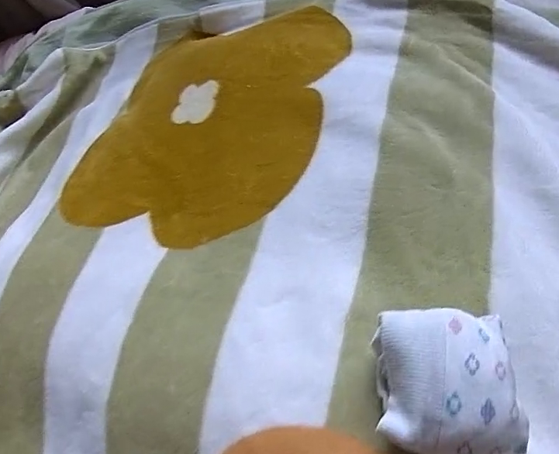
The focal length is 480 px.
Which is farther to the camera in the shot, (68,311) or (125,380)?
(68,311)

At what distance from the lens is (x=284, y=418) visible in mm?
211

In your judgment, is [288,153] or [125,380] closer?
[125,380]

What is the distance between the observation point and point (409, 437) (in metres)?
0.167

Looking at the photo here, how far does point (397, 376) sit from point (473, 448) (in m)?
0.042

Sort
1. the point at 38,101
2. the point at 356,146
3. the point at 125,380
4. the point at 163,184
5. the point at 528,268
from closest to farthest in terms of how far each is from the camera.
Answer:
the point at 528,268, the point at 125,380, the point at 356,146, the point at 163,184, the point at 38,101

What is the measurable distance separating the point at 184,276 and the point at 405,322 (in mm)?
149

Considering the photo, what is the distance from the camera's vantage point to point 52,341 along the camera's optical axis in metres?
0.290

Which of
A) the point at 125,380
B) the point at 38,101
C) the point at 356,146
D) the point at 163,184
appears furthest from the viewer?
the point at 38,101

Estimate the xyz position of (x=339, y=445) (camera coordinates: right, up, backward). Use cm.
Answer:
(2.5, -9.7, -19.5)

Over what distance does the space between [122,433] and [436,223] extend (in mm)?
209

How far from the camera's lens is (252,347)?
0.240 meters

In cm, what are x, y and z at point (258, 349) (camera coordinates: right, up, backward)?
(-1.1, -6.1, -23.8)

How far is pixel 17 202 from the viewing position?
41.3 cm

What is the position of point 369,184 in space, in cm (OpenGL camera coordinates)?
(5.1, 2.5, -27.6)

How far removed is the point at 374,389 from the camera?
0.206 m

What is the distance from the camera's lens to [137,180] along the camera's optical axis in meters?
0.360

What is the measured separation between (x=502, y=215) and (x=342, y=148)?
10.8 cm

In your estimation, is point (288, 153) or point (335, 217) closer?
point (335, 217)

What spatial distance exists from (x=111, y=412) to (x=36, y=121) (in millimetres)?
364

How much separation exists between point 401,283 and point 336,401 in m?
0.069

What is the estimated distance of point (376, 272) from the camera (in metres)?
0.243

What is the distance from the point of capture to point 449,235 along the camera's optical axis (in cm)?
24.2
